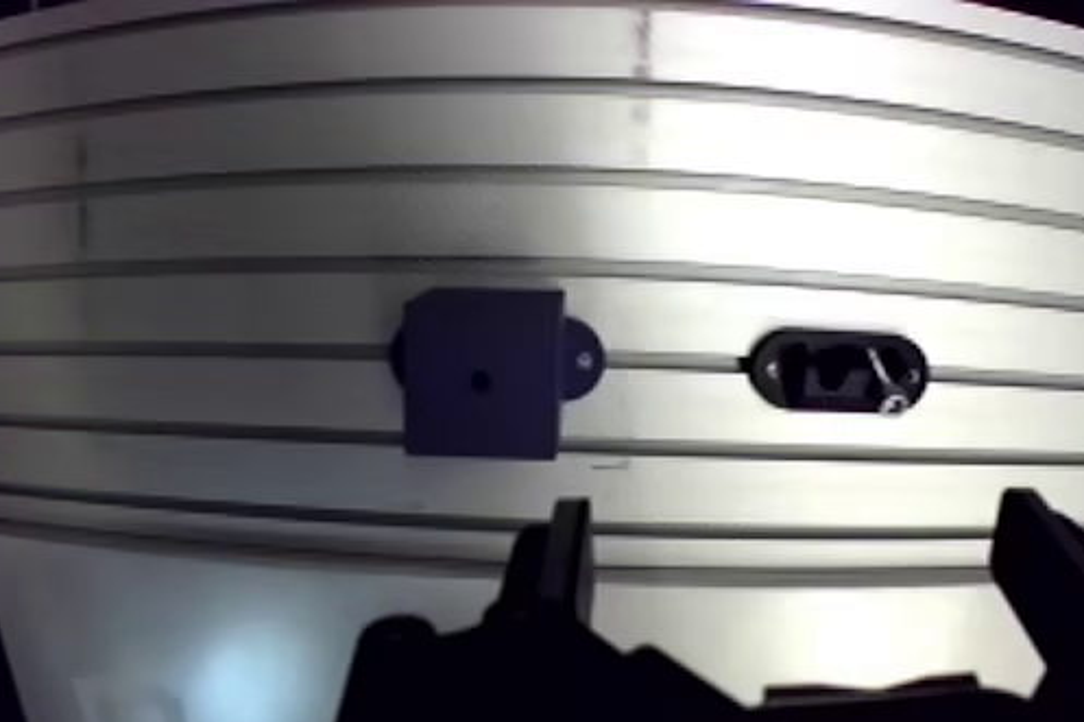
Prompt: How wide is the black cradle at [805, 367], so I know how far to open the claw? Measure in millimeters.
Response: 45 millimeters.

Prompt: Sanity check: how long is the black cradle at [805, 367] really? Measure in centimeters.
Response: 10.8 centimeters.

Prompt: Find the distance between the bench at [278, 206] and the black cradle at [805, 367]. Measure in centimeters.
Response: 30.9 centimeters.

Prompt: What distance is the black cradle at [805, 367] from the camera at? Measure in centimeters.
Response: 44.7 centimeters.

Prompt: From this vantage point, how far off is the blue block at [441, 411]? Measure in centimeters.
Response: 39.3 centimeters.

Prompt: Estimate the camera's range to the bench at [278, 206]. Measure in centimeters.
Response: 42.9 centimeters.

